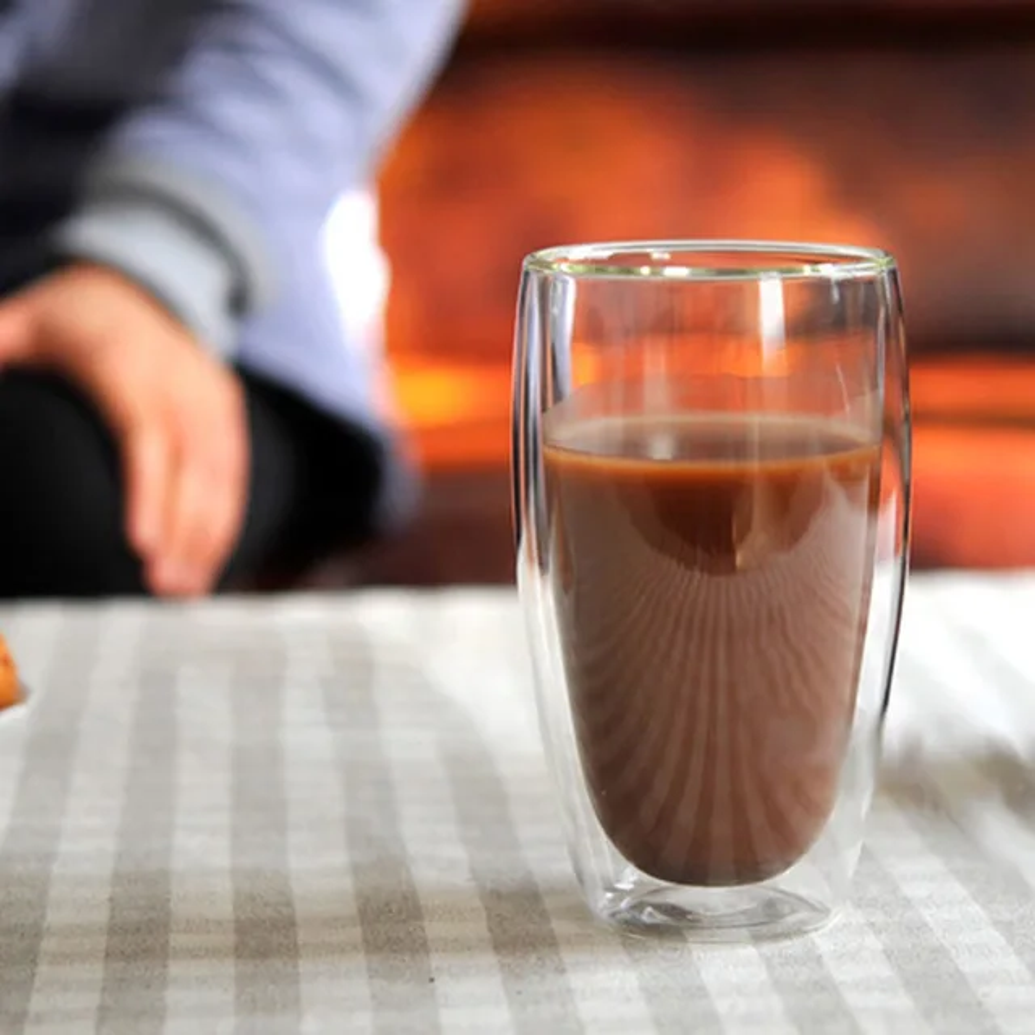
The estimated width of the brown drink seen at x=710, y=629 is 64 mm.
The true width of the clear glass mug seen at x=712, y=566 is 82 mm.
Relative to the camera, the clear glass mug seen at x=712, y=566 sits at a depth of 590 mm.
